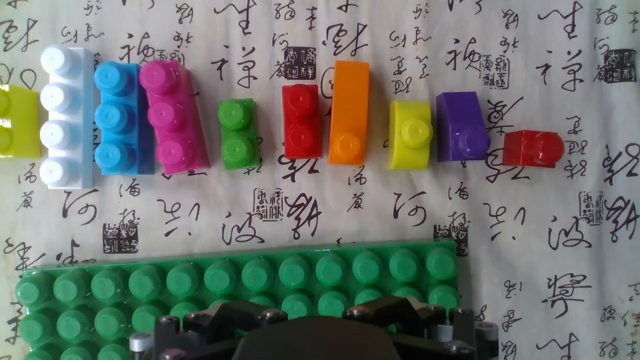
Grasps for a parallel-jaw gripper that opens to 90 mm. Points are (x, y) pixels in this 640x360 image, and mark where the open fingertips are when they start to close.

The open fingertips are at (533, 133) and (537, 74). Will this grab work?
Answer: No

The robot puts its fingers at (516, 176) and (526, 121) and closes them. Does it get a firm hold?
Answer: Yes

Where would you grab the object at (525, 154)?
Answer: [[492, 131], [564, 167]]

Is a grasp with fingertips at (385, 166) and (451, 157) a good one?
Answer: No

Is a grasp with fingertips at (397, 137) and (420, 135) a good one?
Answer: No

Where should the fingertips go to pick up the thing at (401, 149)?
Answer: [[379, 134], [439, 135]]

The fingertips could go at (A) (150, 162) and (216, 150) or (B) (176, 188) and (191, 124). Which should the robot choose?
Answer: A

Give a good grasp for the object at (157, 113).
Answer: [[148, 127], [203, 116]]

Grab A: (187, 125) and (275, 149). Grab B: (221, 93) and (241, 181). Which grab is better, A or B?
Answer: B

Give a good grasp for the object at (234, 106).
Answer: [[212, 137], [268, 132]]

